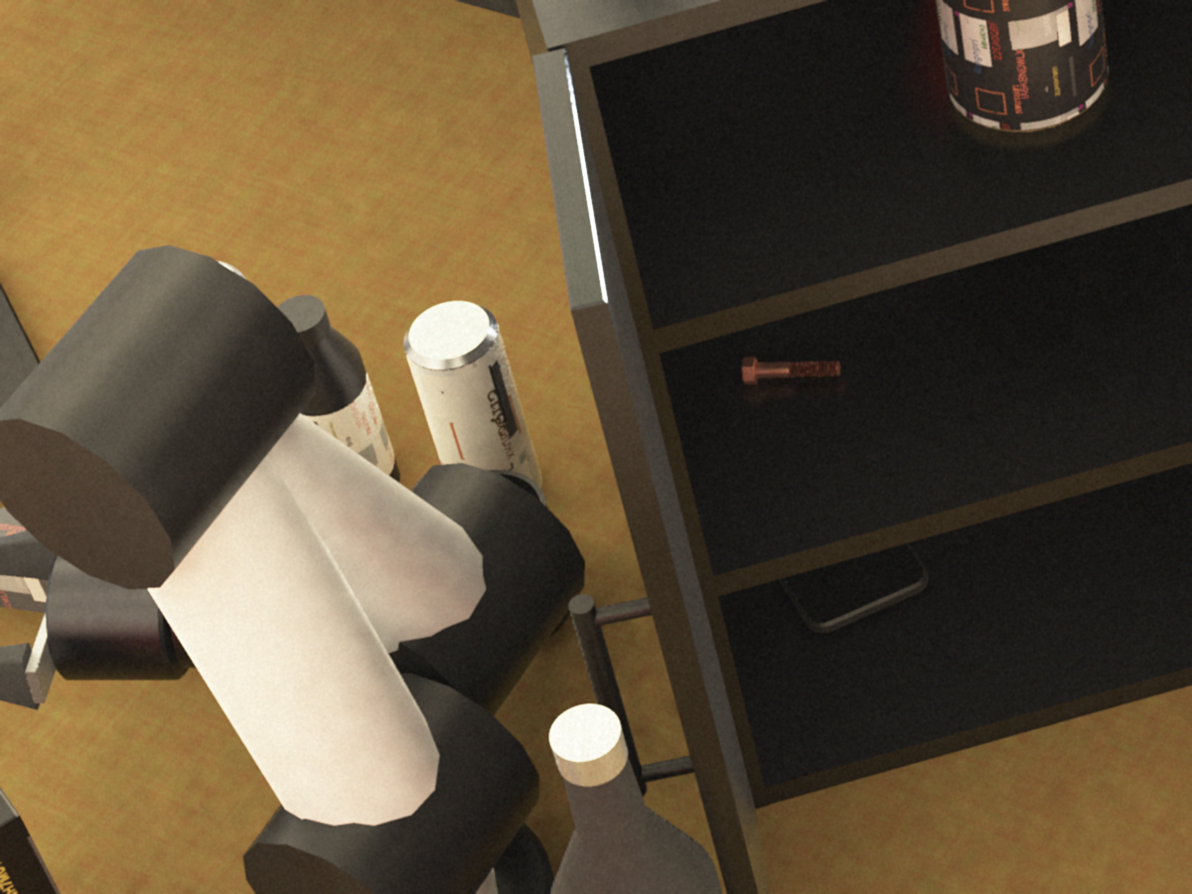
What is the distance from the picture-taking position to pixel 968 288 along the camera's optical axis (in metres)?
1.644

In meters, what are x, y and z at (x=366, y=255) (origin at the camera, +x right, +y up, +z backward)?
(-0.145, 0.121, -2.027)

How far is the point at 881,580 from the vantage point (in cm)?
173.0

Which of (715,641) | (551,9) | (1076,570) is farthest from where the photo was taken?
(1076,570)

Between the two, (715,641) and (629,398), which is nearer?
(629,398)

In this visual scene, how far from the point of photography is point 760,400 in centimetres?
161.6

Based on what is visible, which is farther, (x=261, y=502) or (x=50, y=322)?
(x=50, y=322)

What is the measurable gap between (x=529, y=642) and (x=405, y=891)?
0.546 feet

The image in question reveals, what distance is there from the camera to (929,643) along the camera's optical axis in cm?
170.5

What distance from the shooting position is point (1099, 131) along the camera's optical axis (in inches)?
57.38

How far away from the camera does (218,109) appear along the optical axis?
2158mm

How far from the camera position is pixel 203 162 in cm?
212.2

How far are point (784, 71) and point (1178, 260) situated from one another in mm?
245

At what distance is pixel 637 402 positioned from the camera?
50.09 inches

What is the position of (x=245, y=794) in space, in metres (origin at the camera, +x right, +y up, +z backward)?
(-0.190, -0.188, -1.741)

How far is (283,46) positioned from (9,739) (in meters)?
0.599

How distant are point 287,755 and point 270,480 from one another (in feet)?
0.478
